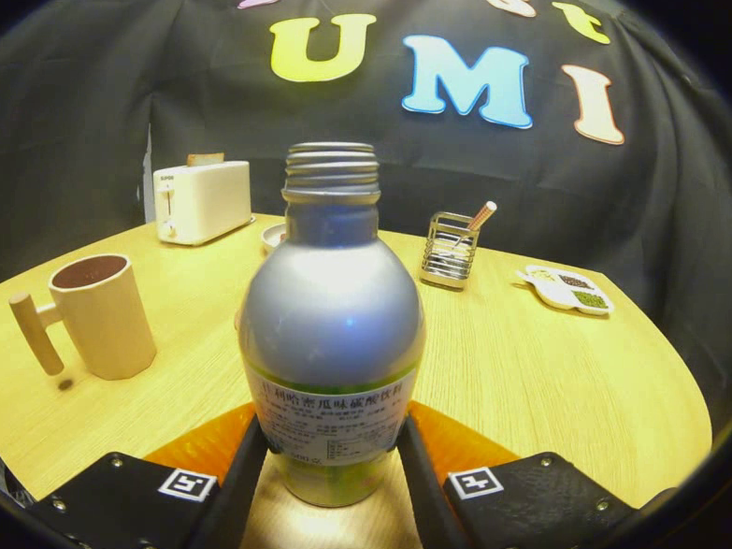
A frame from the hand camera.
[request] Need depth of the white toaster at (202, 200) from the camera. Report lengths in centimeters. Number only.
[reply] 50.1
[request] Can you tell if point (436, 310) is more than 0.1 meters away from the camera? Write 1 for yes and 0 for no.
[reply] 1
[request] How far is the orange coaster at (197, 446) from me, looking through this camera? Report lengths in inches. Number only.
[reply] 3.3
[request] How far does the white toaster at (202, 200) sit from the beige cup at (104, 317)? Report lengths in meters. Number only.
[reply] 0.407
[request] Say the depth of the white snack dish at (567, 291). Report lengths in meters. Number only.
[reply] 0.422
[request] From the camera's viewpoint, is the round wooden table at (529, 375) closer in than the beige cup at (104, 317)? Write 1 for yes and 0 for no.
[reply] 0
